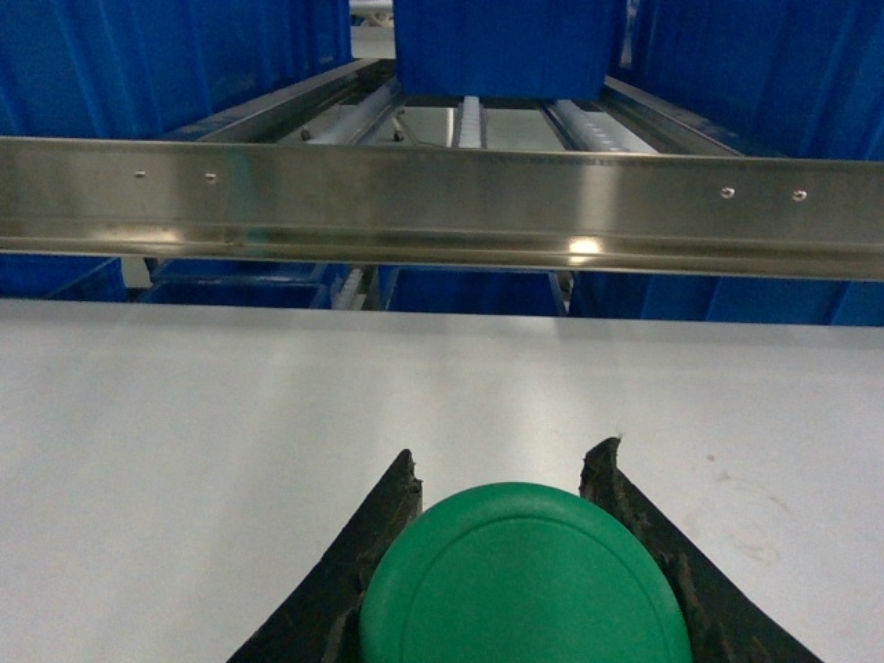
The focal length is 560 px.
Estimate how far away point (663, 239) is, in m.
0.455
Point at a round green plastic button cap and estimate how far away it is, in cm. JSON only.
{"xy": [514, 572], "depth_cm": 6.5}
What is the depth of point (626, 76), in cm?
91.8
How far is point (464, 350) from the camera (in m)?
0.506
